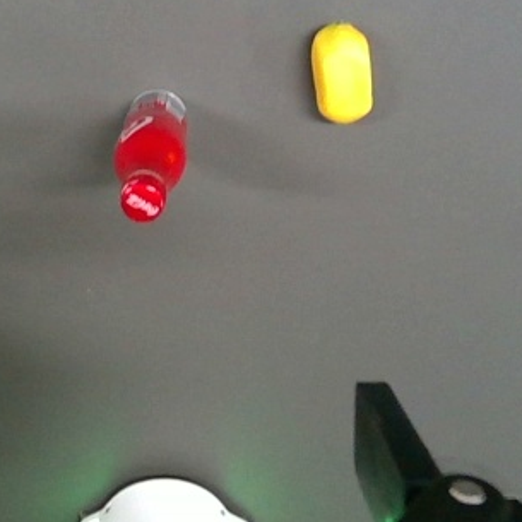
For it to be horizontally centred in the picture, the cap at [142, 192] would have to travel to the right.
To reach the horizontal middle of the picture, the coke bottle at [149, 151] must slide right.
